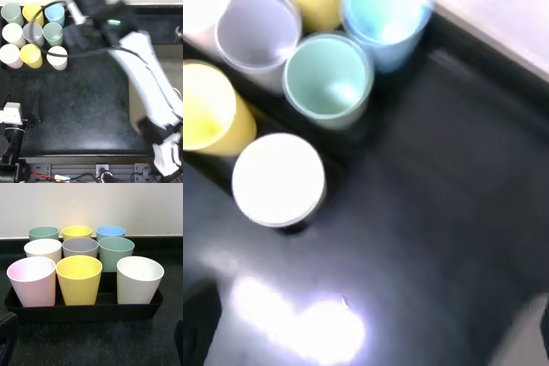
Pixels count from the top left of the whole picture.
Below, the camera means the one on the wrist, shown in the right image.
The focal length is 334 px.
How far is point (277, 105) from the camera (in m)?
0.386
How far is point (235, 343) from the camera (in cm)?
36.0
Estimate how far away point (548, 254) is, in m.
0.378
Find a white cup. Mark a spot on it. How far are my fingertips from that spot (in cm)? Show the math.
Where the fingertips would meet: pixel (381, 304), depth ~ 9.7 cm
White cup: pixel (278, 178), depth ~ 29.7 cm
Ahead = object depth - fingertip depth = 29.7 - 9.7 = 20.0 cm
Right of the fingertips ~ -9.2 cm
Down from the fingertips ~ -4.2 cm
Straight-line distance = sqrt(ahead**2 + right**2 + down**2) = sqrt(20.0**2 + (-9.2)**2 + (-4.2)**2) = 22.4 cm
